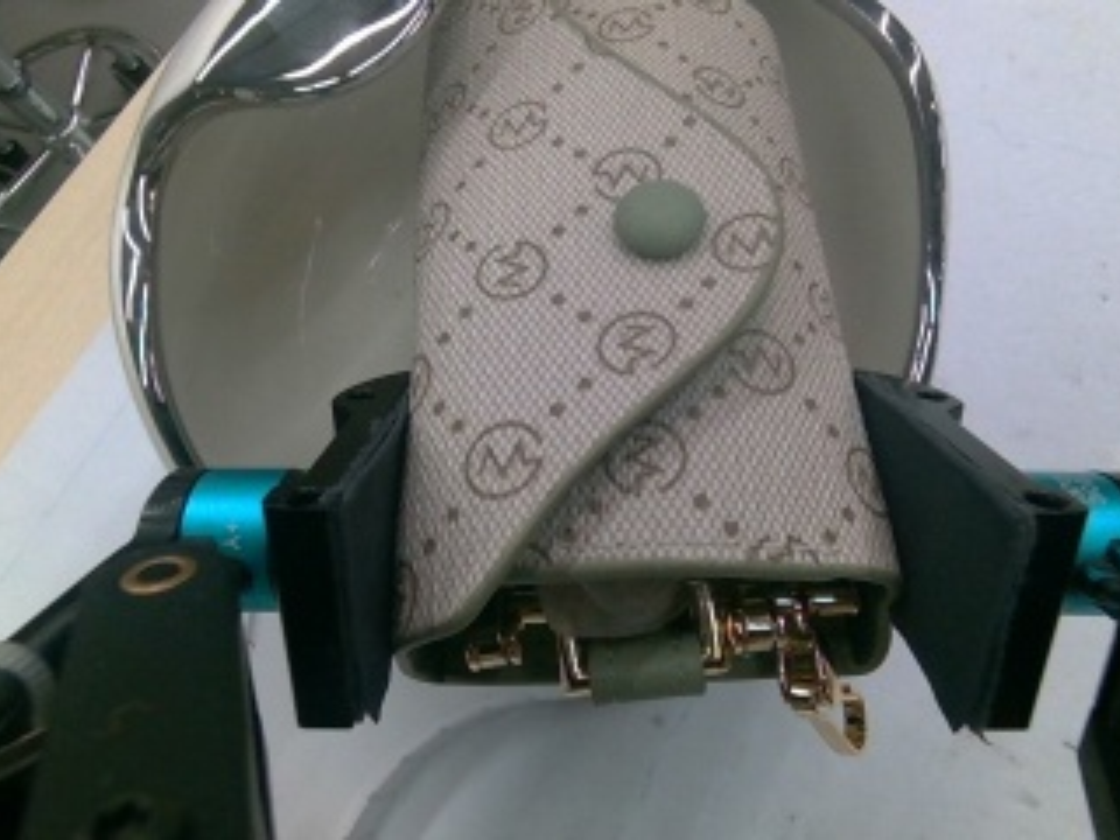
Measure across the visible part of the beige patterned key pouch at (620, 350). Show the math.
Physical size ≈ 5.4 cm
Opposite edges: (421, 350), (841, 350)
Size in the image = 841 - 421 = 420 px
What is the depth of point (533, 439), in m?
0.086
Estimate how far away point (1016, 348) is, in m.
0.190
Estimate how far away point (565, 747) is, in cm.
17.1
